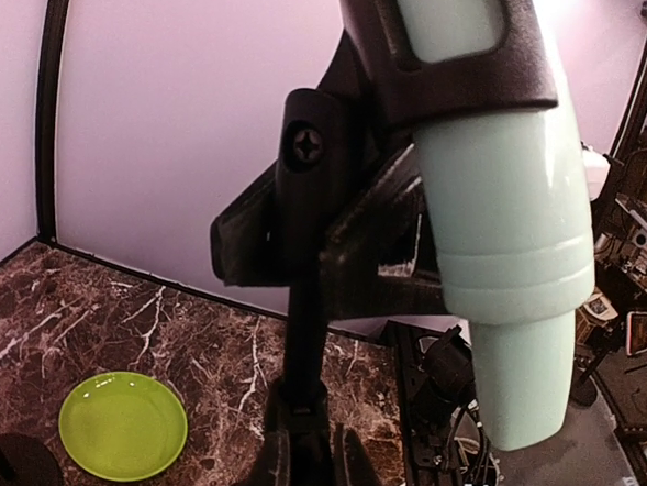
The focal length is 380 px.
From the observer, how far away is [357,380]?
544 millimetres

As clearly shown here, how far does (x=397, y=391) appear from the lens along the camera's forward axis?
54.3cm

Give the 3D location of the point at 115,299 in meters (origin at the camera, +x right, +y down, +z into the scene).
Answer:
(-0.330, 0.090, 0.534)

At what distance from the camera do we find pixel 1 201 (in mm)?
491

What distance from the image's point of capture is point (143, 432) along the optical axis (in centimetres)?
35.6

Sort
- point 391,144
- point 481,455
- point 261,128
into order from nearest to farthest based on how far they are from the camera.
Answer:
point 391,144 → point 481,455 → point 261,128

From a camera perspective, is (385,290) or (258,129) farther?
(258,129)

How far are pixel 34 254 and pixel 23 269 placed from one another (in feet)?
0.167

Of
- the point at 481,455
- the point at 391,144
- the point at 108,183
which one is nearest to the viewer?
the point at 391,144

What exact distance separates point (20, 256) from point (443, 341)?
0.711 meters

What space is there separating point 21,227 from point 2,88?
27.3 centimetres

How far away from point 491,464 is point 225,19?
0.764m

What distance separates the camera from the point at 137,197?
2.033 feet

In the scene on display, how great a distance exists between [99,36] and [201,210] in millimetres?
365

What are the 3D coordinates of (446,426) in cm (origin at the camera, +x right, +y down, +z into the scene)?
(17.8, 25.9, 47.7)

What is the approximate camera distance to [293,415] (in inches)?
4.07

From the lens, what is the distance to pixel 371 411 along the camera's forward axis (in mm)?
494

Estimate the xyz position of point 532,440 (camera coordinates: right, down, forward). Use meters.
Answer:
(0.047, 0.043, 0.067)

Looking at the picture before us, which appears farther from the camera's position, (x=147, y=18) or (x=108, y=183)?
(x=108, y=183)

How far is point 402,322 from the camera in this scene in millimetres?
707

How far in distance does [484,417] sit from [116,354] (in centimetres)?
50.2

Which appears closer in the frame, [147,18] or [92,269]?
[147,18]

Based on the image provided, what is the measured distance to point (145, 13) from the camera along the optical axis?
1.579ft
